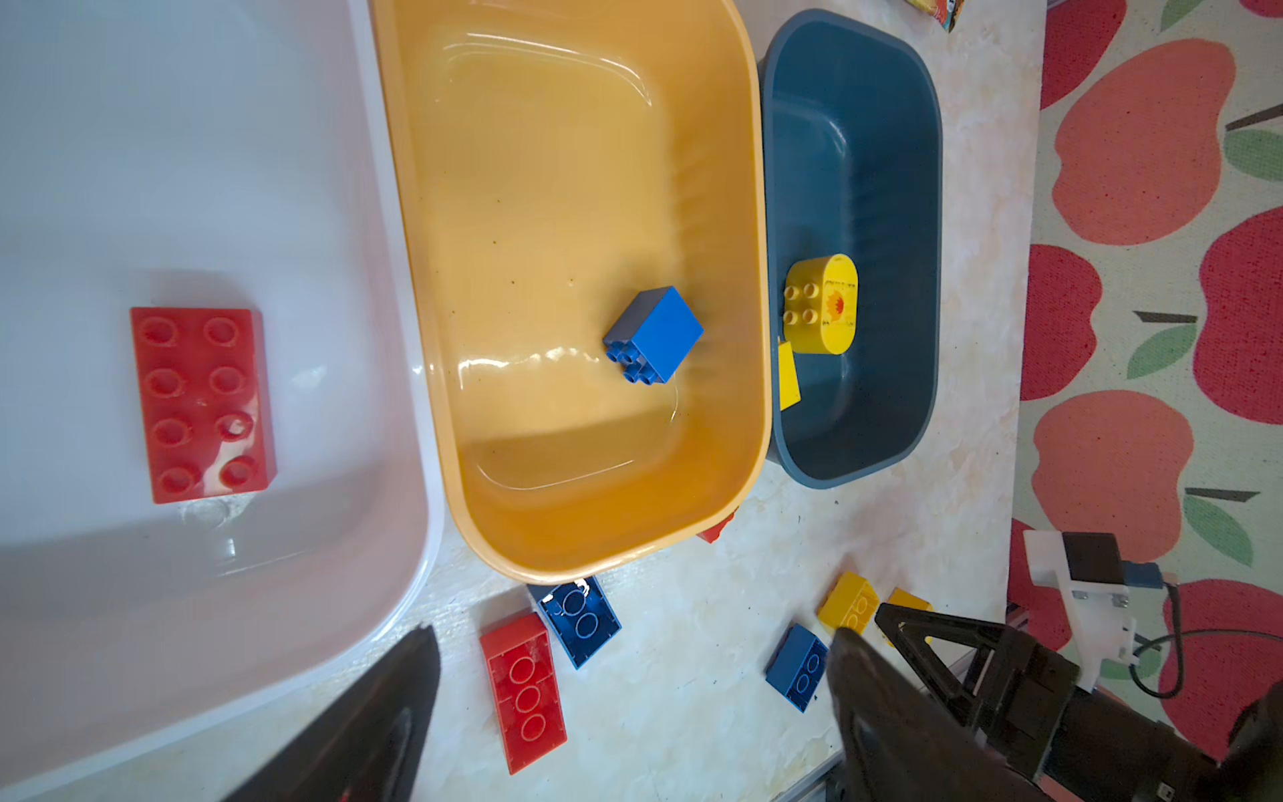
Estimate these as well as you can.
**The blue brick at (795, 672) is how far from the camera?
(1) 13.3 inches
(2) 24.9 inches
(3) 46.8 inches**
(1) 13.3 inches

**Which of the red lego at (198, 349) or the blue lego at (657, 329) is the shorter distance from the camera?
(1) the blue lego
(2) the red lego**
(2) the red lego

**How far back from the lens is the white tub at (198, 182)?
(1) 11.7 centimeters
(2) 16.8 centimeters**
(2) 16.8 centimeters

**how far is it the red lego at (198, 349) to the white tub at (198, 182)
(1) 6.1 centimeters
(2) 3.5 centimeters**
(1) 6.1 centimeters

